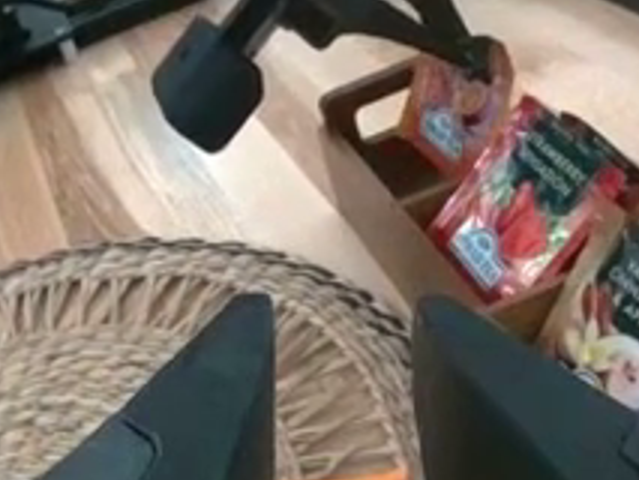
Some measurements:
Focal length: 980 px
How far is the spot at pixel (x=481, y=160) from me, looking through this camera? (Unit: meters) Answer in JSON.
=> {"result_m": 0.396}
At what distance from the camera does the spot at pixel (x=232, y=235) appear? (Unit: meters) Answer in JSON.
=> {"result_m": 0.495}
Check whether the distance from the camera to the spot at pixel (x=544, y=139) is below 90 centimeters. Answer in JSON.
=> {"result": true}
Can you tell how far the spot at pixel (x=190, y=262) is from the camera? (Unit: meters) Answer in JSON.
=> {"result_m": 0.475}
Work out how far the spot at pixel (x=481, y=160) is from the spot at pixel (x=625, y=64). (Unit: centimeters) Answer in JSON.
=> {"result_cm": 18.6}
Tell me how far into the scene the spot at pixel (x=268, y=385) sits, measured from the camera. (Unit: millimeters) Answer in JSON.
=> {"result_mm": 86}
